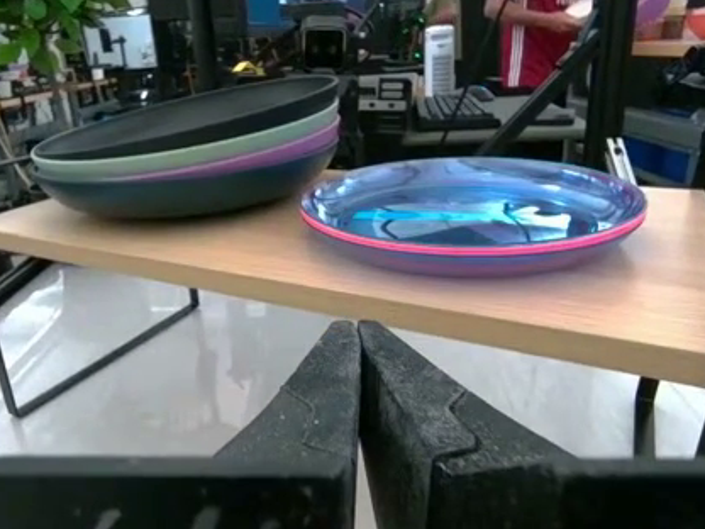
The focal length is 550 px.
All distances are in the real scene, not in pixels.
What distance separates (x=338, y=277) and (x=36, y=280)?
549 mm

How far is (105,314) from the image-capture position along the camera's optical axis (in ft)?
1.774

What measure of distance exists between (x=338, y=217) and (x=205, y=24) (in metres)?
0.871

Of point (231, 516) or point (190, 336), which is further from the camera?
point (190, 336)

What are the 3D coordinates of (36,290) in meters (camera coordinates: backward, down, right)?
(-0.603, 0.030, -0.365)

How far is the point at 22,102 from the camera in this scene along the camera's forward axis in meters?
3.889

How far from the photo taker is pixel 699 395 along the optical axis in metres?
0.389

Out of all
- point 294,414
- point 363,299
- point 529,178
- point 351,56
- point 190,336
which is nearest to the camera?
point 294,414

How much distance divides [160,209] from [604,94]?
61.5cm

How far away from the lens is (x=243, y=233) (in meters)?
0.287

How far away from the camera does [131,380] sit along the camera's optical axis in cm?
43.0

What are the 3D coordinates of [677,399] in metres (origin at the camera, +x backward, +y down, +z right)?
(-0.386, 0.091, 0.217)

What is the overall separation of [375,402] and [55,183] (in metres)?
0.275

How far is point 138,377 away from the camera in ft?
1.428

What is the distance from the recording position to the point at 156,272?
26.0 cm

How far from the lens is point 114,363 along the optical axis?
45.6cm

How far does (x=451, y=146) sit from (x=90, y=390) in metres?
0.743

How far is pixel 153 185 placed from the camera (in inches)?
10.94

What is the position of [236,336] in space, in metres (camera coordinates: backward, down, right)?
(-0.491, 0.065, -0.106)

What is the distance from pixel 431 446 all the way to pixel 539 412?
0.347 meters

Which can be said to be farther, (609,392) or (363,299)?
(609,392)

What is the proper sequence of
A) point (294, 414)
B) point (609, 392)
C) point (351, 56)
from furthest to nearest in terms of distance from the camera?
point (351, 56) > point (609, 392) > point (294, 414)

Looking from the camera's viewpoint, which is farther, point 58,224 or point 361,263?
point 58,224
